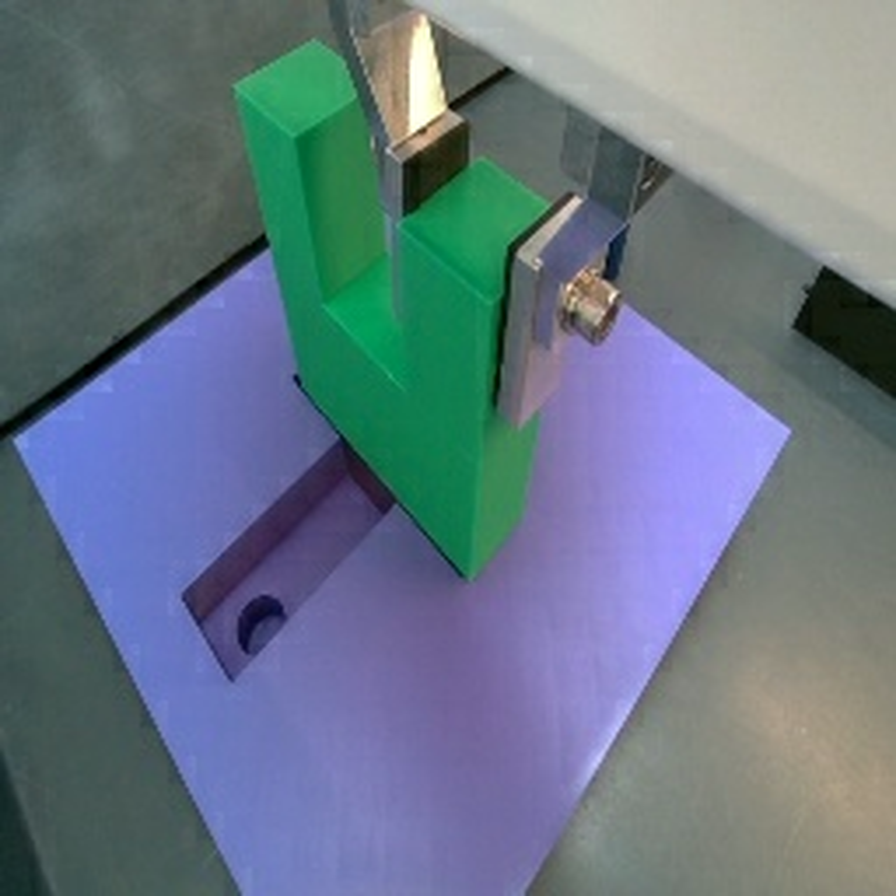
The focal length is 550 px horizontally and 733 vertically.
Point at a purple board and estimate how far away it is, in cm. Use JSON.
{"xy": [414, 726], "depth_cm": 17.4}
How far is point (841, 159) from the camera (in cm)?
5.6
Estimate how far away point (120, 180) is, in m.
0.313
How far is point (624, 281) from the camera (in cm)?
34.4
